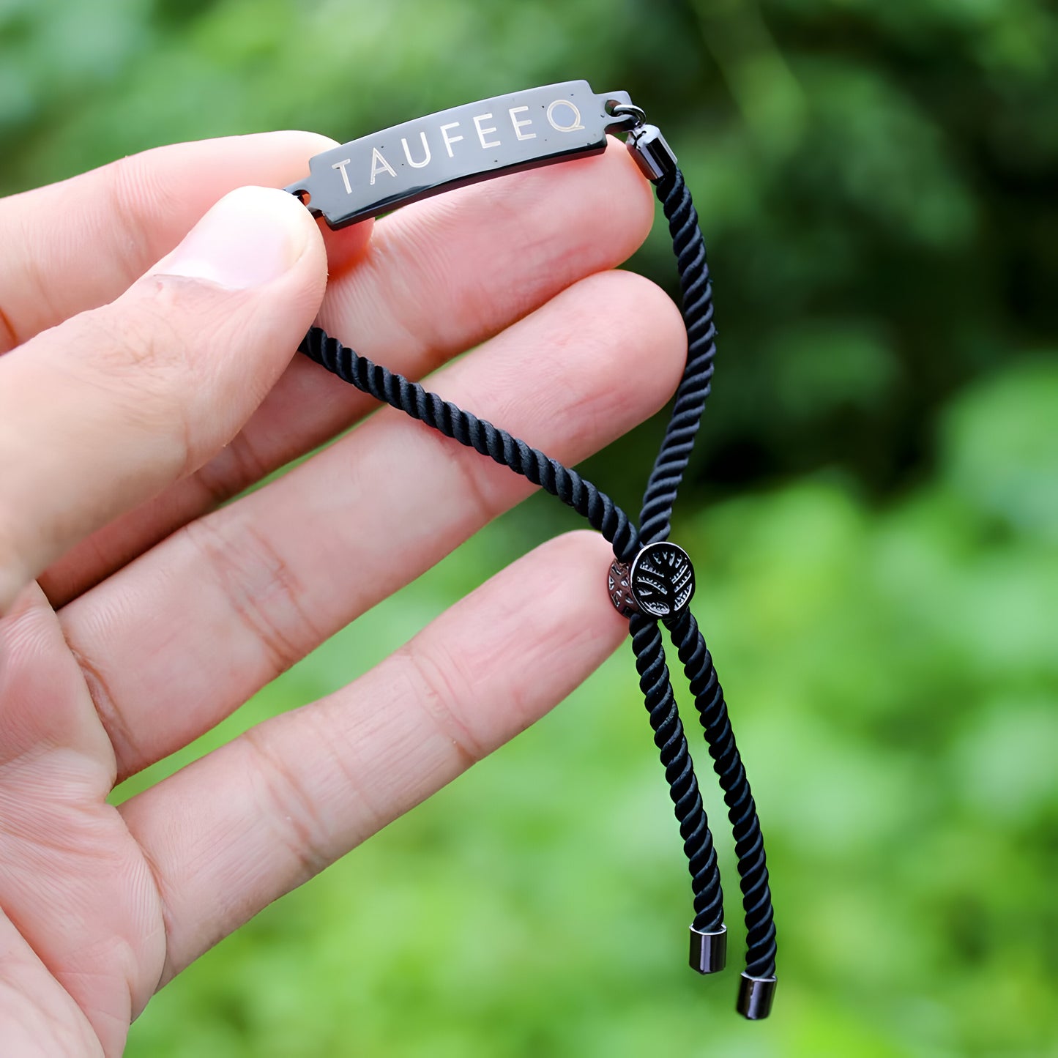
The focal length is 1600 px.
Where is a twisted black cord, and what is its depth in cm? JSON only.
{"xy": [624, 550], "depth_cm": 20.2}
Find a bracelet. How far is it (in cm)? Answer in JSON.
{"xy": [635, 550], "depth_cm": 20.2}
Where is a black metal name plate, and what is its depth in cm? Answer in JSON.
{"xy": [458, 150], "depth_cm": 20.0}
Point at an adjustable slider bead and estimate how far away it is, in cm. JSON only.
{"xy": [661, 580], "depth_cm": 20.0}
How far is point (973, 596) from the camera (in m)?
0.255
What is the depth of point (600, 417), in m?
0.206
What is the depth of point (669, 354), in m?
0.205
